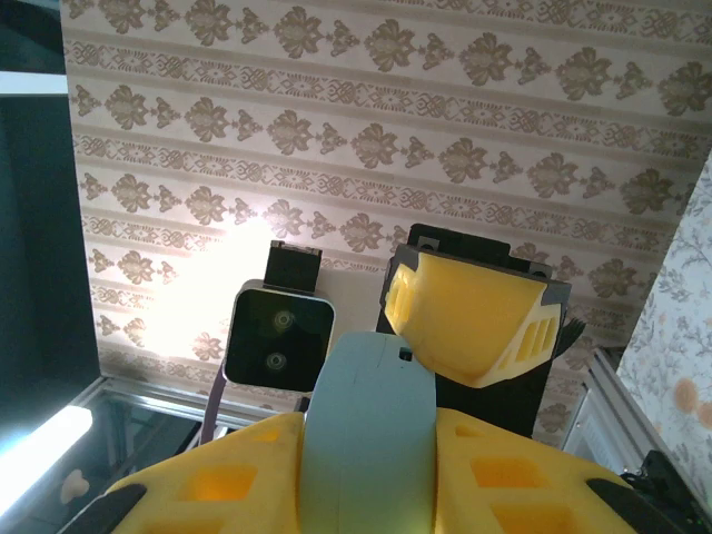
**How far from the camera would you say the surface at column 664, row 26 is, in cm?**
56.1

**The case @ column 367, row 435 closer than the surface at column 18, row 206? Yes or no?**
Yes

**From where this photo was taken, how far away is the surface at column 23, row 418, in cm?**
307.2

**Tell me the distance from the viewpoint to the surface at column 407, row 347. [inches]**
4.0

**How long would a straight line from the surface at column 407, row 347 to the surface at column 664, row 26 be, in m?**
0.686

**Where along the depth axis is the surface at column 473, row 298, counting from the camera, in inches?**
4.0

